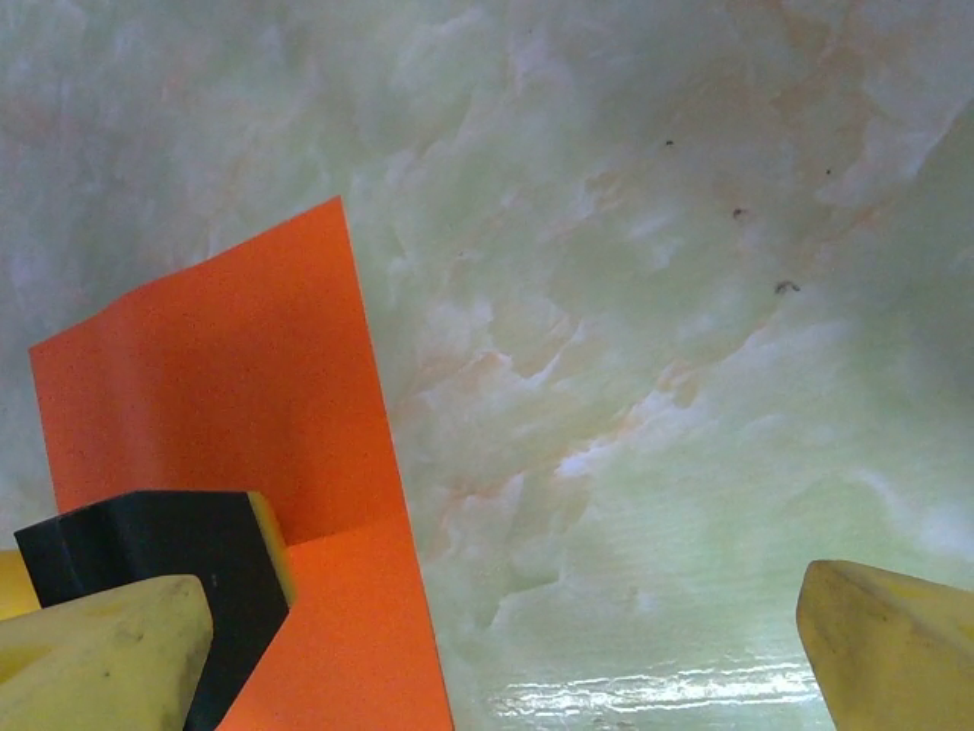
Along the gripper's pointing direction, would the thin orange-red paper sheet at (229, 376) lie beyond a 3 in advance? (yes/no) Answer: Yes.
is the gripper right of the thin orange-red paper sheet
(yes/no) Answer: Yes.
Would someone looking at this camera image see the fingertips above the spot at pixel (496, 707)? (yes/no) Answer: Yes.
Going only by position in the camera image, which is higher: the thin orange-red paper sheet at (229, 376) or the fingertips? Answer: The thin orange-red paper sheet at (229, 376).
